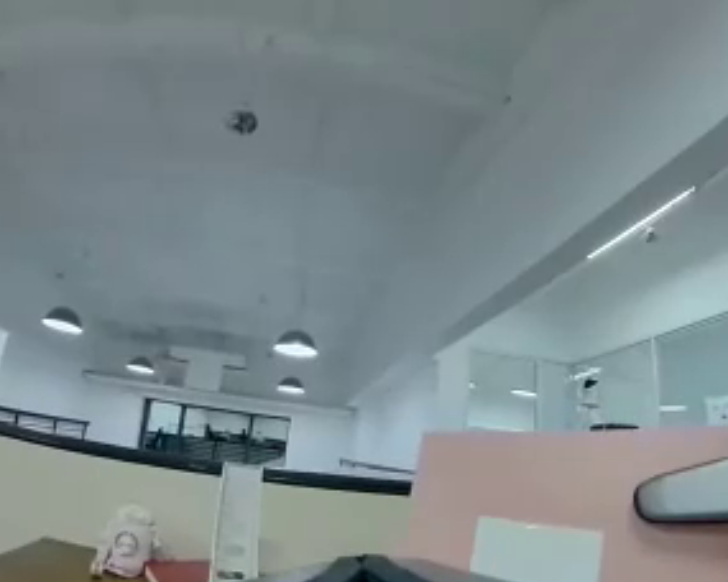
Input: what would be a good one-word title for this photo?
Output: office
Input: How far from the point at (555, 527) is the point at (238, 522)? In m, please. Roughly is fine. Return JSON.
Output: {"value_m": 0.7}
Input: Say how much deeper the spot at pixel (307, 437) sits than the spot at pixel (284, 67). In m, please. Roughly is fine. Return JSON.
Output: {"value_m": 4.1}
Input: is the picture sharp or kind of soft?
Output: it's kind of soft and blurry, with little fine detail visible.
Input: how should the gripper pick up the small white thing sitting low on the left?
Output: close gently around its middle and lift it straight up so it doesn't get squashed or knock anything nearby.
Input: So how far is the spot at pixel (307, 437) from the spot at pixel (496, 284)? In m, please. Roughly is fine. Return JSON.
Output: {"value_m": 5.5}
